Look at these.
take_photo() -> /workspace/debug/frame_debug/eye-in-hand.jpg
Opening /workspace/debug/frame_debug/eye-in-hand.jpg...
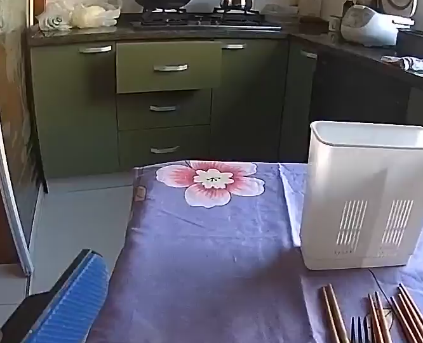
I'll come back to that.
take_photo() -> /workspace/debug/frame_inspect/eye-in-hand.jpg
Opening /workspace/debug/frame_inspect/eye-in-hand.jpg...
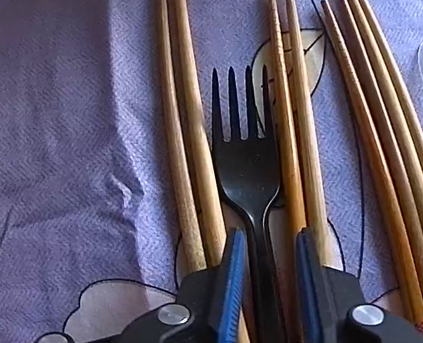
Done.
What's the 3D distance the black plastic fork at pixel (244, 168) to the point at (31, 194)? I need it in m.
0.09 metres
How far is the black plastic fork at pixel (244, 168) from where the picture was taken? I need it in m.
0.15 metres
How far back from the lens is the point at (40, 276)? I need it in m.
0.14 metres
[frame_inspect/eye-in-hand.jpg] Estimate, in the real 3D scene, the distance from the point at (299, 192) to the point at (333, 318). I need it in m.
0.07 metres
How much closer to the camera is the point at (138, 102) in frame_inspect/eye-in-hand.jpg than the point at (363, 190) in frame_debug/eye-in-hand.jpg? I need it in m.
0.21 metres
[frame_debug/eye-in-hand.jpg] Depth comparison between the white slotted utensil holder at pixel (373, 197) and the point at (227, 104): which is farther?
The point at (227, 104)
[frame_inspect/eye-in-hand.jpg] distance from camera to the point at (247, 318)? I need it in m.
0.13 metres
